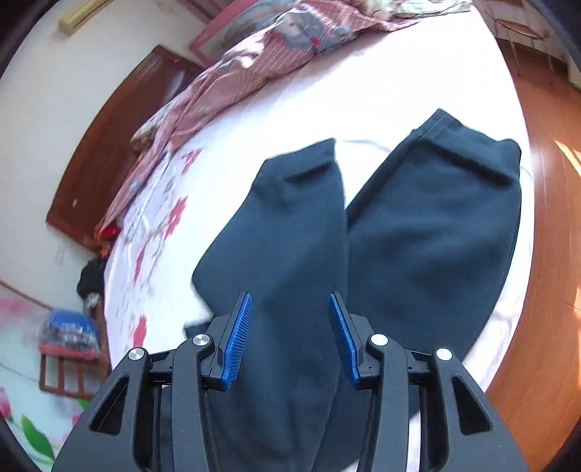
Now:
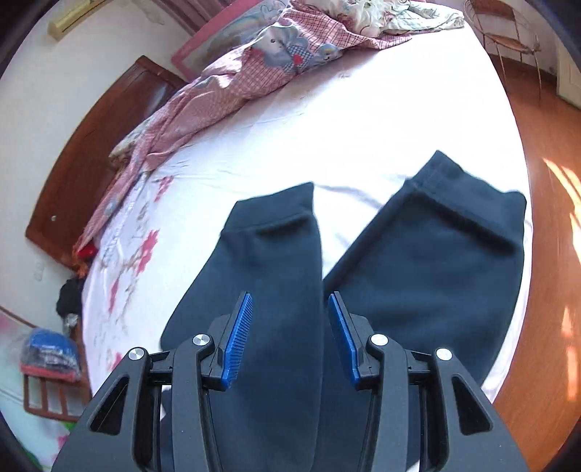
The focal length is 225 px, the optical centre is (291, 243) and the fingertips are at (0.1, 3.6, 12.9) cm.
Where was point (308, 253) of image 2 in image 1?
[332, 188]
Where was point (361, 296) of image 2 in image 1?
[378, 220]
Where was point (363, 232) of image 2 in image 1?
[377, 169]
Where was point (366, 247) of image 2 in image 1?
[381, 181]
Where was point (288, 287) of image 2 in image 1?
[313, 218]
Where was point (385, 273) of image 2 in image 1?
[397, 201]
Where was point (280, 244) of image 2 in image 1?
[306, 184]
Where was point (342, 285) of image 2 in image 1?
[362, 211]
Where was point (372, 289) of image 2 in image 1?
[387, 213]
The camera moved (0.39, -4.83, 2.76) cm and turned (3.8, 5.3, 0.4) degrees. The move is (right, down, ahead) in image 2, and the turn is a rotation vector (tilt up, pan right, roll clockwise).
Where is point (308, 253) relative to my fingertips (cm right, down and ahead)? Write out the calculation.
Match in image 1: (332, 188)
Lens distortion: small
Corrected for the turn = (332, 188) rotated by (-3.8, -5.3, -0.4) degrees = (310, 204)
Parallax in y = 204 - 253 = -49 px
Pixels from centre = 204 - 243 = -39 px
Depth = (focal length * move down - pixels from centre * move ahead) / parallax = (225 * (-4.83) - (-39) * 2.76) / (-49) = (-1086.75 - (-107.64)) / (-49) = -979.11 / (-49) = 20.0 cm
Right of the camera = (x - centre x) * depth / focal length = (308 - 291) * 20.0 / 225 = 1.5 cm
Down from the camera = (y - centre y) * depth / focal length = (253 - 243) * 20.0 / 225 = 0.9 cm
From the fingertips = (right, down, depth) - fingertips = (1.5, 0.9, 20.0) - (0.1, 3.6, 12.9) = (1.4, -2.7, 7.1) cm
Would the fingertips close on that exact spot? no
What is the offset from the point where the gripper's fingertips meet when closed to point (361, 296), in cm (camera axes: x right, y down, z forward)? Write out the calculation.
Match in image 1: (378, 220)
Lens distortion: too large to triangulate
Depth ≈ 16.2 cm
Right of the camera ≈ 5.4 cm
Down from the camera ≈ 4.0 cm
From the fingertips = (right, down, depth) - fingertips = (5.4, 4.0, 16.2) - (0.1, 3.6, 12.9) = (5.3, 0.4, 3.3) cm
Would the fingertips close on that exact spot? no
